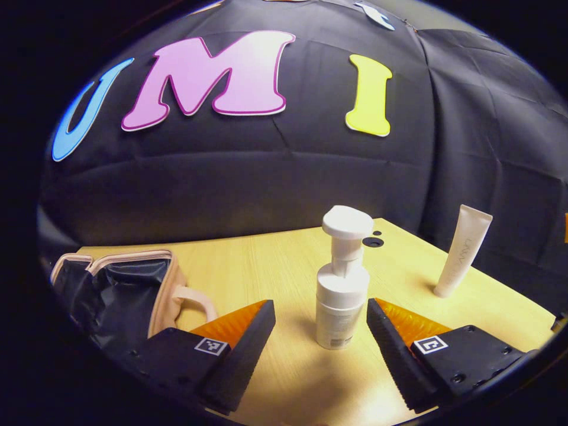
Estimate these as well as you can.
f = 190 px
Along the viewing direction, how far away is the spot at pixel column 187, row 286? Report lengths in cm. Round it.
Answer: Close to 30 cm.
Tell me how far into the scene the white pump bottle at column 342, row 284 sits, measured from the camera. Report lengths in cm. Round it.
Answer: Roughly 13 cm.
Which is at a greater distance from the camera, the white tube at column 463, row 251 or the wooden table at column 273, row 260?
Answer: Looks like the wooden table.
Please tell me the depth of the spot at pixel column 437, row 176 as seen from the camera. Report lengths in cm. Round it.
Answer: Roughly 56 cm.
the depth at the spot at pixel column 466, row 287? Report lengths in cm. Round it.
Answer: Roughly 21 cm.
Say whether the spot at pixel column 310, row 142 is located less than 30 cm from the camera that shot this. Return a boolean.
Answer: false
Give an estimate of the distance between the wooden table at column 273, row 260 and the white tube at column 463, row 251. Report lengths in cm. Round it.
Answer: Best guess: 36 cm.
